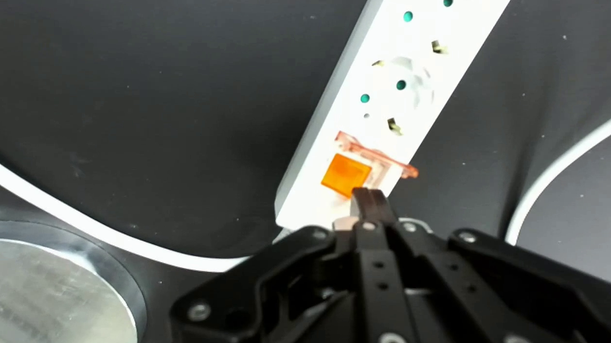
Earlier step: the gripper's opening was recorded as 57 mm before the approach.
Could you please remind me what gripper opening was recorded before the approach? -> 57 mm
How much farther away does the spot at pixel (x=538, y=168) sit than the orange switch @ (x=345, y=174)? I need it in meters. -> ~0.045 meters
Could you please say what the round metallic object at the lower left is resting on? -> The round metallic object is resting on the dark surface.
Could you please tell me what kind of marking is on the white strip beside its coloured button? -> A reddish-brown smear
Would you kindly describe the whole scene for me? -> A white power strip with an orange switch lies at an angle on a dark surface, with a black gripper reaching in from the bottom. White cable runs across both sides of the view. Part of a round, silvery object is visible in the lower left corner.
